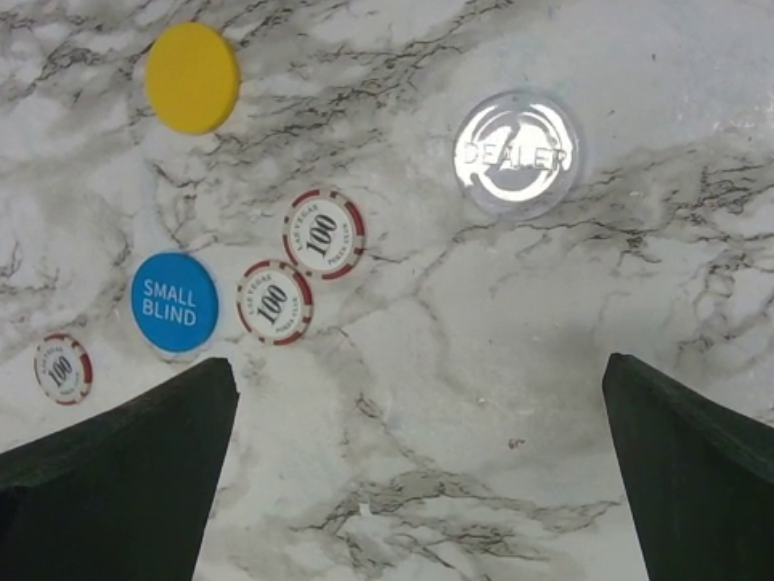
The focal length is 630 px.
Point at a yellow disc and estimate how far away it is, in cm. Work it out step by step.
Location: (191, 65)
Edges: (192, 23), (192, 134)
Apparent size = 134 - 23 = 111 px
Physical size ≈ 5.0 cm
Distance from the camera = focal length × physical size / apparent size = 630 × 5.0 / 111 = 28.4 cm
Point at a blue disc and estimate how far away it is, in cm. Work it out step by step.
Location: (174, 297)
Edges: (175, 252), (175, 352)
Apparent size = 352 - 252 = 100 px
Physical size ≈ 5.0 cm
Distance from the camera = focal length × physical size / apparent size = 630 × 5.0 / 100 = 31.5 cm
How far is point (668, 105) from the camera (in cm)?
23.0
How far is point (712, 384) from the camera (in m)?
0.24
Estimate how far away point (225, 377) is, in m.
0.14
